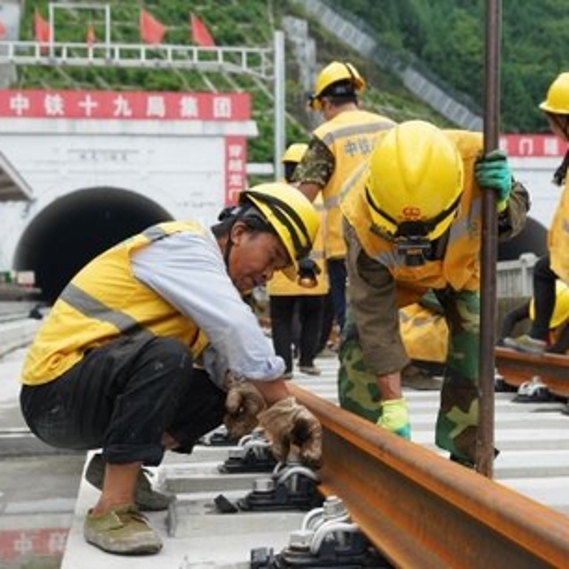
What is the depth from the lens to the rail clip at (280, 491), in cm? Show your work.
Edge pixels: (239, 499), (324, 497)
Actual size parallel to the image plane ≈ 26.0 cm
Apparent size = √((324 − 239)² + (499 − 497)²) = 85 px
Focal length ≈ 1090 px
Distance from the camera = focal length × actual size / apparent size = 1090 × 26.0 / 85 = 333.4 cm
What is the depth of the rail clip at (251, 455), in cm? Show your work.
Edge pixels: (219, 465), (277, 465)
Actual size parallel to the image plane ≈ 20.9 cm
Apparent size = 277 − 219 = 58 px
Distance from the camera = focal length × actual size / apparent size = 1090 × 20.9 / 58 = 392.8 cm
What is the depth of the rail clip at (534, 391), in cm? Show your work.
Edge pixels: (512, 399), (555, 397)
Actual size parallel to the image plane ≈ 24.1 cm
Apparent size = √((555 − 512)² + (399 − 397)²) = 43 px
Distance from the camera = focal length × actual size / apparent size = 1090 × 24.1 / 43 = 610.9 cm
